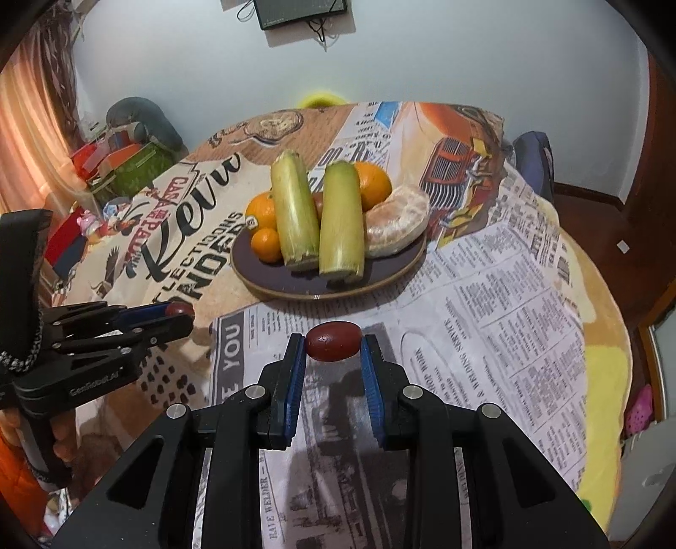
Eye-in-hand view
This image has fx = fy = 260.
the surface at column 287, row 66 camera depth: 94.2 cm.
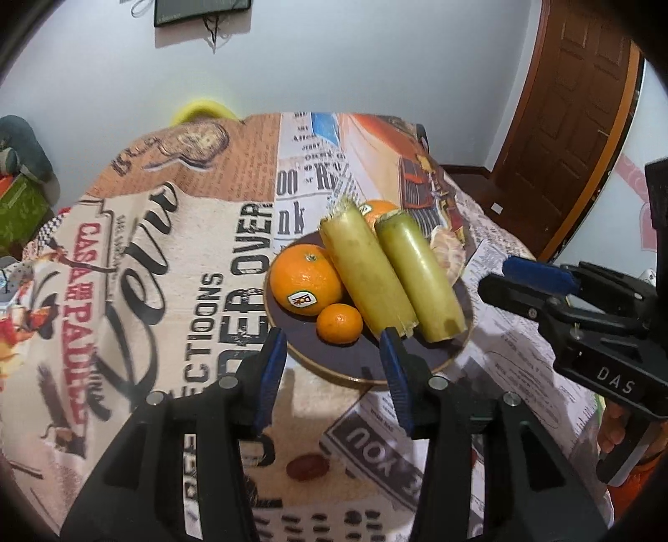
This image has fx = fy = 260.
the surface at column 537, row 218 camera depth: 149.2 cm.
